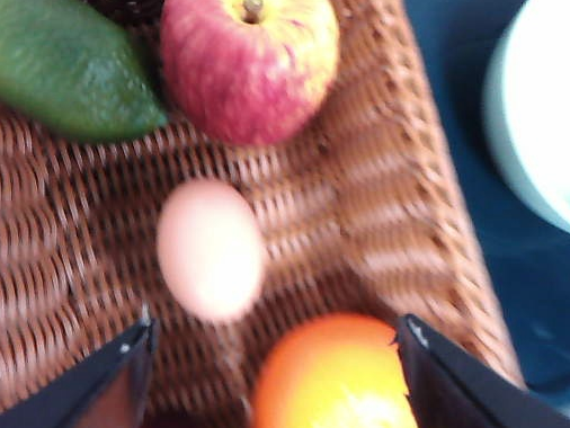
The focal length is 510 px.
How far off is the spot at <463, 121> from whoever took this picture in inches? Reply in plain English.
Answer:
The distance from the camera to the spot at <463, 121> is 10.8 in.
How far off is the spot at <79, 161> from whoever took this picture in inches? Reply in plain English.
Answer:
The distance from the camera to the spot at <79, 161> is 9.2 in.
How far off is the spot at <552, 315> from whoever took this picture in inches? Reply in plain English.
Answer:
The distance from the camera to the spot at <552, 315> is 10.8 in.
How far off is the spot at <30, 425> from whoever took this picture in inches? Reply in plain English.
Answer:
The distance from the camera to the spot at <30, 425> is 3.2 in.
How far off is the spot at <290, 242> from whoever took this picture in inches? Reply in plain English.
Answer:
The distance from the camera to the spot at <290, 242> is 9.7 in.
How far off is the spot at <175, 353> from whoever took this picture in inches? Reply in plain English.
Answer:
The distance from the camera to the spot at <175, 353> is 9.3 in.
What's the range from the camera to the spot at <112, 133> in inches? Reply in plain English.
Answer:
In this image, the depth of the spot at <112, 133> is roughly 8.1 in.
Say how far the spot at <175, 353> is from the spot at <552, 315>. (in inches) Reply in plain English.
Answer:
Straight-line distance, the spot at <175, 353> to the spot at <552, 315>: 7.7 in.
